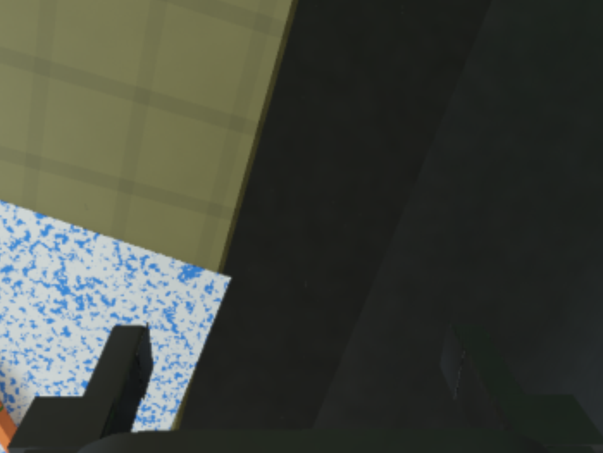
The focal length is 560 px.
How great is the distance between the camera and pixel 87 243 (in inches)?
7.95

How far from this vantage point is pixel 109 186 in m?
0.195

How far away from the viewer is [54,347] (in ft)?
0.715

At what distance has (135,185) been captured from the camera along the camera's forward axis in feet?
0.641

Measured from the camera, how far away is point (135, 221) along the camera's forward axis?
0.200m

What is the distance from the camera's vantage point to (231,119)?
18.9 centimetres
